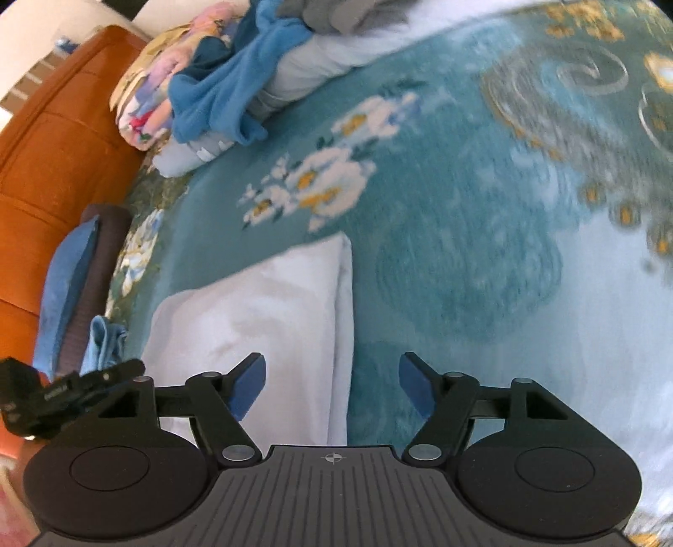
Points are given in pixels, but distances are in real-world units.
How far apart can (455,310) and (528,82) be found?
0.200 meters

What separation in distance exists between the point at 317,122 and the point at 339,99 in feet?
0.130

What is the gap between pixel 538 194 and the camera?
0.507ft

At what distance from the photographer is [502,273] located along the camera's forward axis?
0.512ft

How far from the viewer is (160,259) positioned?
47.6cm

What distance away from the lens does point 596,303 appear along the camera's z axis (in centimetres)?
11.7

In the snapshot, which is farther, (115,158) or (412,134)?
(115,158)

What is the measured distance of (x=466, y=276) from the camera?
16.9 centimetres

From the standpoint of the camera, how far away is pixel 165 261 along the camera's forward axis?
1.490 ft

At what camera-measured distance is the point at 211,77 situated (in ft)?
1.136

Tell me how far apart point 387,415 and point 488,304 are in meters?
0.083

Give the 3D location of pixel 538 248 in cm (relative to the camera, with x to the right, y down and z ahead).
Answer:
(11.3, -2.2, 14.7)

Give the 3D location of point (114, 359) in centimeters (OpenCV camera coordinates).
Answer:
(-38.4, 12.5, 44.8)

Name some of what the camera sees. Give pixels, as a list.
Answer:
- orange headboard [51, 147]

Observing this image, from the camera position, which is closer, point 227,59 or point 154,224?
point 227,59

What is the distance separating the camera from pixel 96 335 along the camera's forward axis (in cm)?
43.4

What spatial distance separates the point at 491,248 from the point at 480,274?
0.017 metres

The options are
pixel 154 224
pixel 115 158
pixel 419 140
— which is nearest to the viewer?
pixel 419 140
